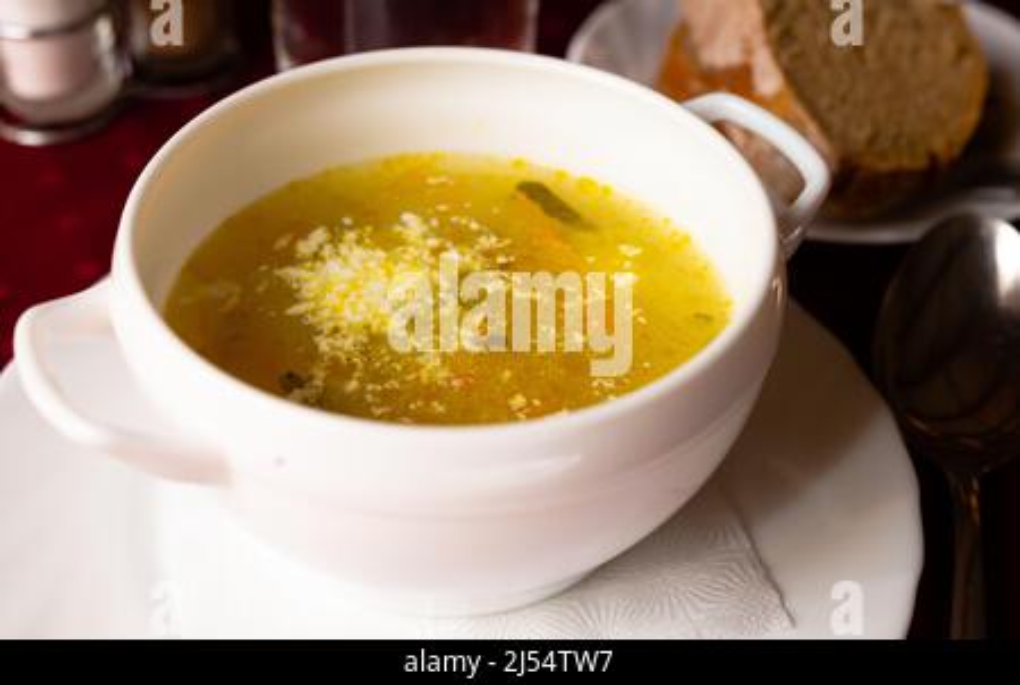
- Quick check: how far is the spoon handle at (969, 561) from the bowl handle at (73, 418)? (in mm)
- ~177 millimetres
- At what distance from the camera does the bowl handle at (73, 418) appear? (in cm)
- ~36.8 centimetres
